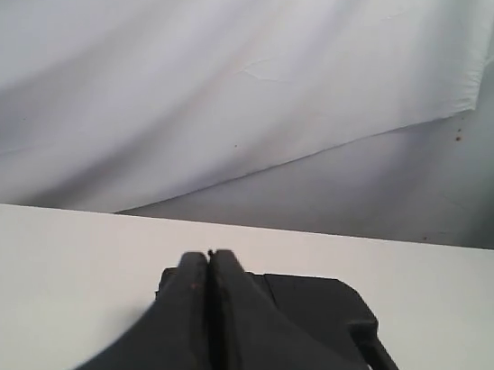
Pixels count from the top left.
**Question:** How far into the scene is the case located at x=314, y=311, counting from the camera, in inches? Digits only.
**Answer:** 17

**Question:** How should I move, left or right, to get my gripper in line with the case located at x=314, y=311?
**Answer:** right

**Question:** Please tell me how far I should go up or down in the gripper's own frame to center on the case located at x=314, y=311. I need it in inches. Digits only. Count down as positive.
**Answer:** 8

